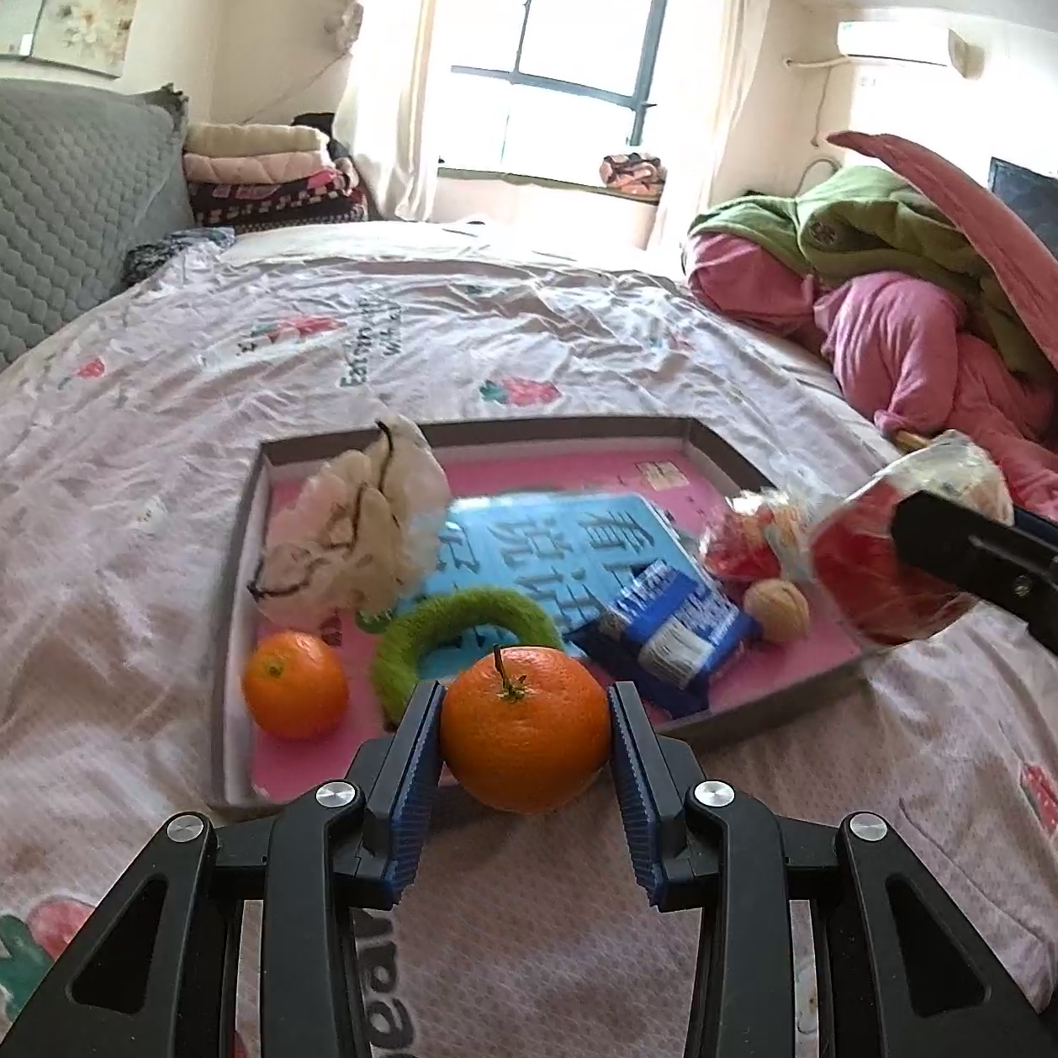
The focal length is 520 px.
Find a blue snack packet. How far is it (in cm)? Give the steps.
Location: (672, 631)
Edge pixels: (616, 598), (717, 669)
Apparent size = √((717 − 616)² + (669 − 598)²) = 123 px
True size ≈ 5.1 cm
Distance from the camera = focal length × true size ÷ apparent size = 520 × 5.1 ÷ 123 = 21.6 cm
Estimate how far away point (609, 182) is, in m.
2.277
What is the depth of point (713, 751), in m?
0.192
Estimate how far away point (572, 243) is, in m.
1.310
